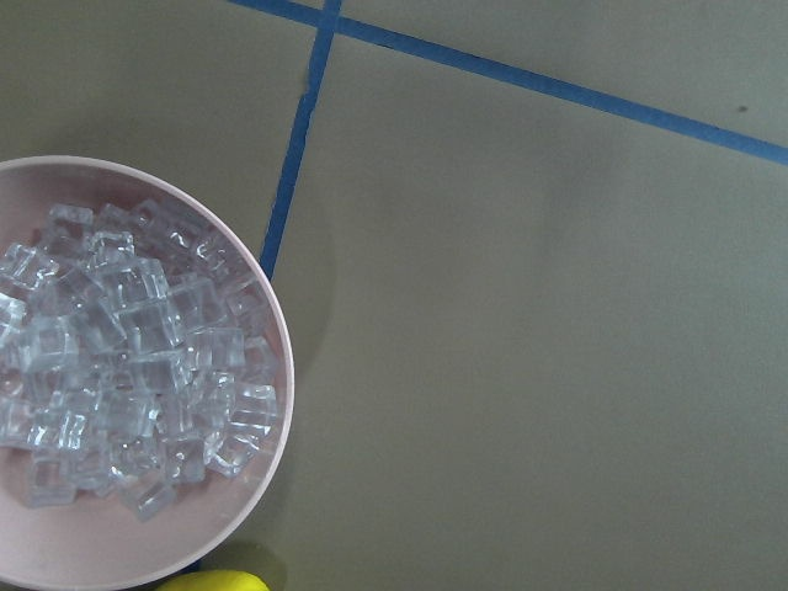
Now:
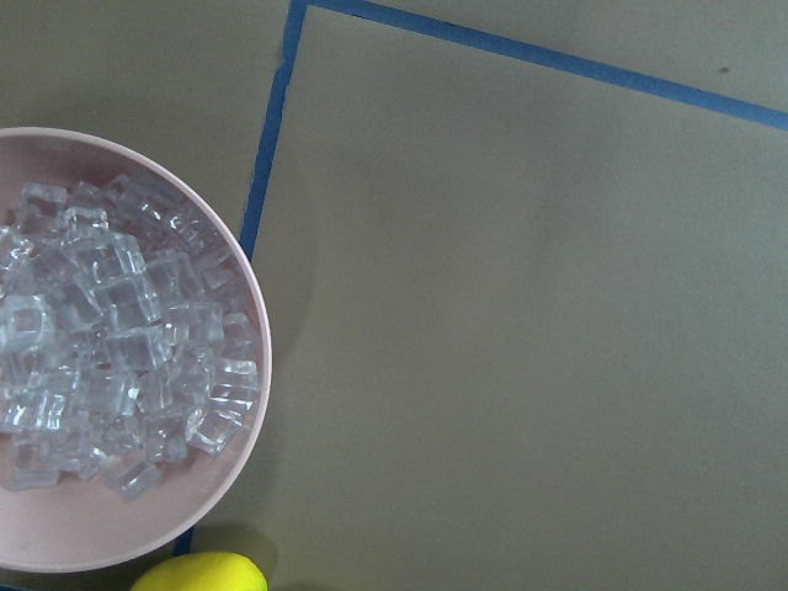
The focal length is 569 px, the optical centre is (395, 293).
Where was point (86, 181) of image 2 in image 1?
[113, 203]
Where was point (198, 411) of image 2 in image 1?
[215, 434]
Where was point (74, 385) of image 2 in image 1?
[96, 407]
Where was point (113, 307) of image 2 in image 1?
[137, 329]
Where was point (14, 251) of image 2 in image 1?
[40, 272]
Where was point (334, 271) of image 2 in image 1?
[351, 295]
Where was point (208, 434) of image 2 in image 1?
[225, 456]
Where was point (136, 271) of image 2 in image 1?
[160, 296]
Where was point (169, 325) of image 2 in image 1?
[191, 349]
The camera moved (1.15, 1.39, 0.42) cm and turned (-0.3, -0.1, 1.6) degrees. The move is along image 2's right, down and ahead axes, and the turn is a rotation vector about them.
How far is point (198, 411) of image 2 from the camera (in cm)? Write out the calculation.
Match in image 1: (215, 434)
Lens distortion: small
Corrected for the turn = (215, 434) rotated by (0.3, 0.1, -1.6) degrees = (220, 436)
Disparity in y = 436 - 411 = 25 px
Pixels from centre = 436 - 293 = 143 px
Depth = (focal length · move down - pixels from centre · move ahead) / disparity = (569 · 1.39 - 143 · 0.42) / 25 = (790.91 - 60.06) / 25 = 730.85 / 25 = 29.2 cm
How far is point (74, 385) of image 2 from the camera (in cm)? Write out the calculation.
Match in image 1: (96, 407)
Lens distortion: small
Corrected for the turn = (96, 407) rotated by (0.3, 0.1, -1.6) degrees = (101, 412)
Disparity in x = 101 - 74 = 27 px
Pixels from centre = 101 - 395 = -294 px
Depth = (focal length · move right - pixels from centre · move ahead) / disparity = (569 · 1.15 - (-294) · 0.42) / 27 = (654.35 - (-123.48)) / 27 = 777.83 / 27 = 28.8 cm
